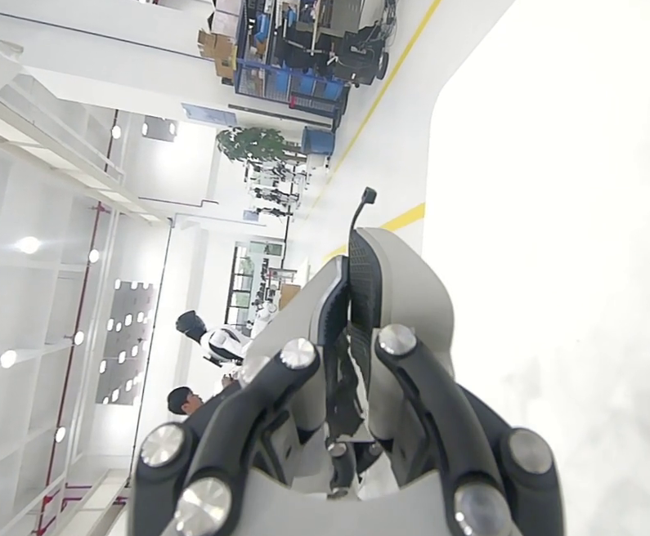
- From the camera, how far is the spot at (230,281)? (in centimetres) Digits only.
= 708.1
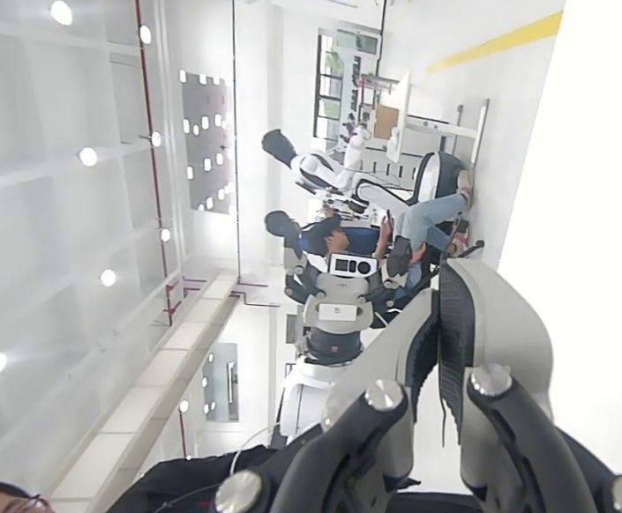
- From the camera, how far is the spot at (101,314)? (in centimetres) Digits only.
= 657.8
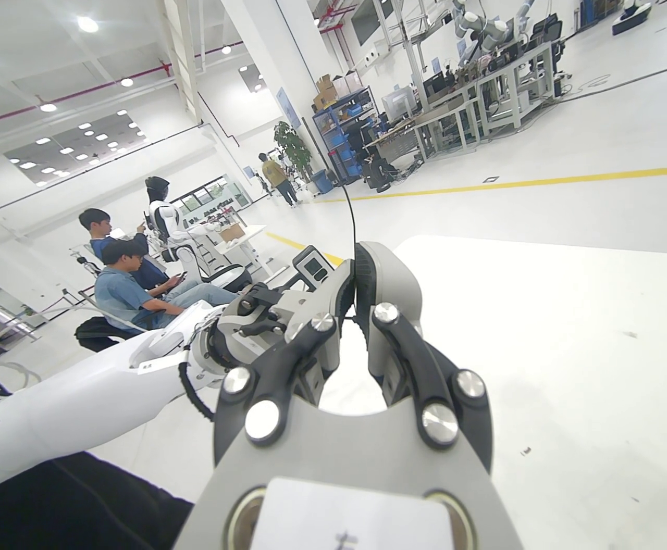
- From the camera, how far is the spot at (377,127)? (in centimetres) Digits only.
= 417.2
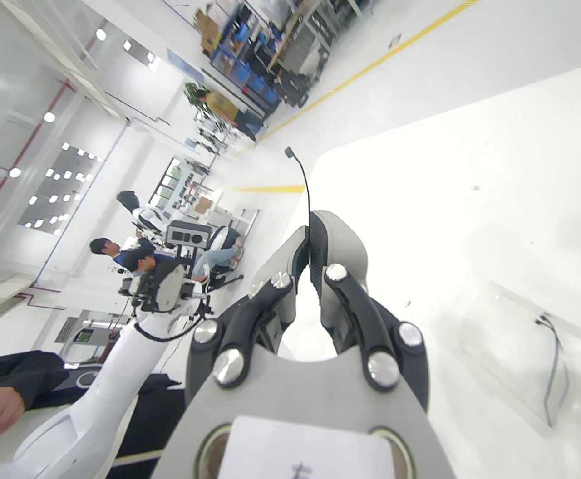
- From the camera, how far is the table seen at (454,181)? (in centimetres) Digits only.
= 34.0
